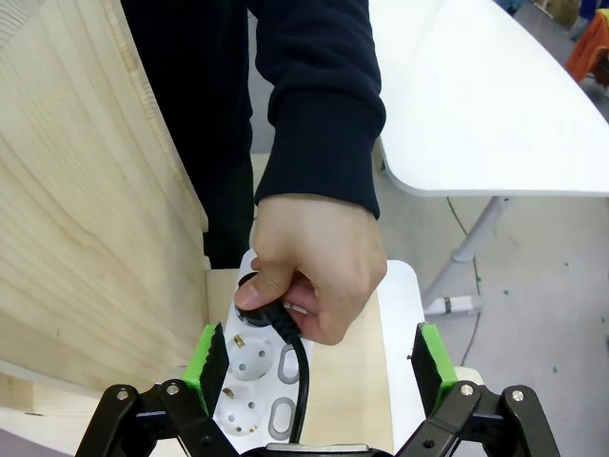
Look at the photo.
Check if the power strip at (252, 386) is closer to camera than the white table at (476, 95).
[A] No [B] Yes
B
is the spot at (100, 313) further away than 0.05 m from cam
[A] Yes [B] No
A
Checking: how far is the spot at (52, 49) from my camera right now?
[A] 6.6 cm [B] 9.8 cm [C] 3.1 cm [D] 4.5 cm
B
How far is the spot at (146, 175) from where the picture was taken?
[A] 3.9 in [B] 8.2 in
B
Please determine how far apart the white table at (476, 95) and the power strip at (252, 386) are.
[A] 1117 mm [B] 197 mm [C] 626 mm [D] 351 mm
C
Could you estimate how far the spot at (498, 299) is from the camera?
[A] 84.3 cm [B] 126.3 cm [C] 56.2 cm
B
